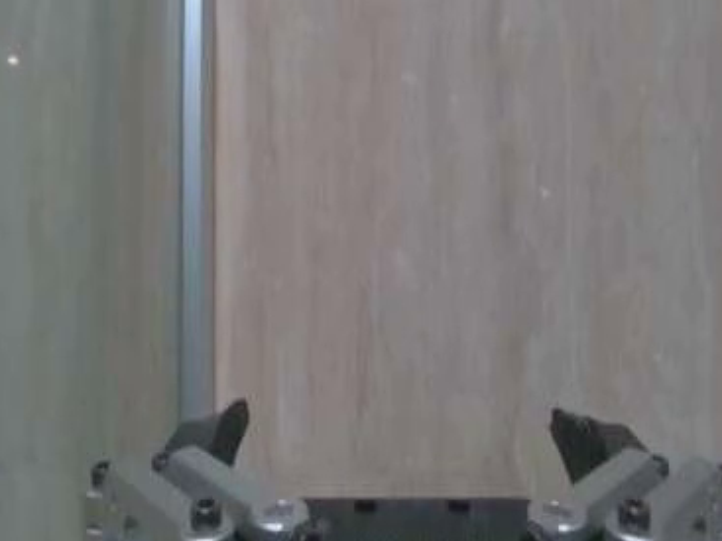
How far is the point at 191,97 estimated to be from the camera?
2.710 ft

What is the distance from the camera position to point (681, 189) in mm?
774

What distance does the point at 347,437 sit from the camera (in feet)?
2.70

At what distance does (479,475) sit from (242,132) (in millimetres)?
444

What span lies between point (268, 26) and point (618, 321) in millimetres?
527

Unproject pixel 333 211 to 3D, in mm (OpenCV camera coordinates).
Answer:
(-35, -57, 826)

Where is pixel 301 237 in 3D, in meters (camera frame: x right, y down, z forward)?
(-0.076, -0.033, 0.831)

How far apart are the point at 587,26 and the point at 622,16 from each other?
0.04 meters

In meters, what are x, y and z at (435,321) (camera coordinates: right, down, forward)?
(0.094, 0.048, 0.810)

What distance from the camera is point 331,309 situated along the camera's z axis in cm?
82.7

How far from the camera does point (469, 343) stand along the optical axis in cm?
80.5

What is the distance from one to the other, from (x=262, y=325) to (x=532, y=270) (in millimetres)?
346

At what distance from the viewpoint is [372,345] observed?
820 mm

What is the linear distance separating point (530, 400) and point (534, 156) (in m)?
0.23

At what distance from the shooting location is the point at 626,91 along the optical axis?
782mm

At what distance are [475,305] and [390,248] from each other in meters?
0.12

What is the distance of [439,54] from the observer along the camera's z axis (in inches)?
31.89

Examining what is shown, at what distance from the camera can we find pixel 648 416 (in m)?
0.78
